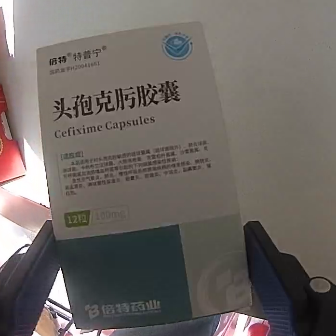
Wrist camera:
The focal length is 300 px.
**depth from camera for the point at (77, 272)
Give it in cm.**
10.3

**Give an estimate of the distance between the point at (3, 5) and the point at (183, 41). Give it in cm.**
35.8

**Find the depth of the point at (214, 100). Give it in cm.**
11.0

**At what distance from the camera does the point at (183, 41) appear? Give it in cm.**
11.1

